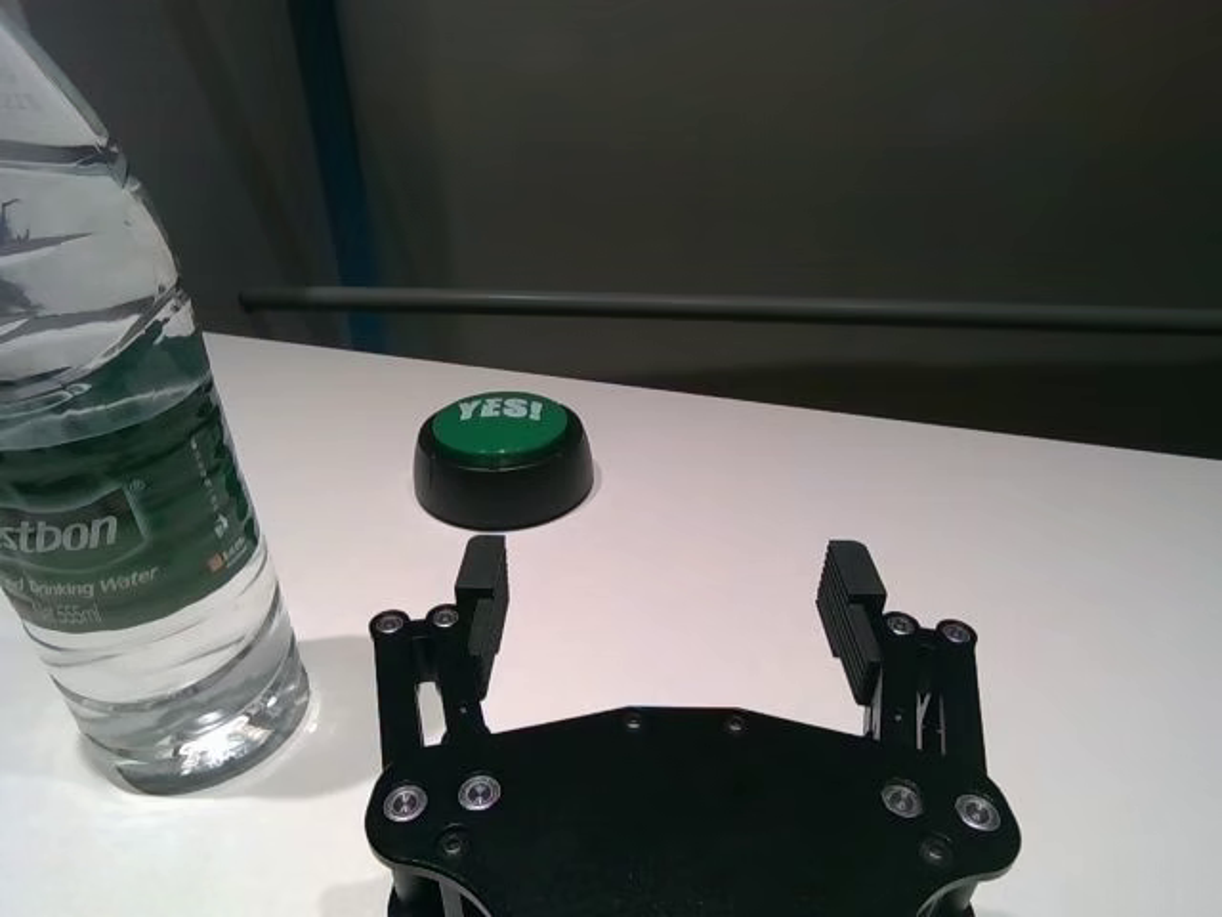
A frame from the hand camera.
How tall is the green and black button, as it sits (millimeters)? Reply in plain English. It stands 41 millimetres high.
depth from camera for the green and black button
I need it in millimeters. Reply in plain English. Roughly 334 millimetres from the viewpoint.
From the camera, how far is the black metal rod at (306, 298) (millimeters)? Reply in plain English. The camera is 773 millimetres from the black metal rod at (306, 298).
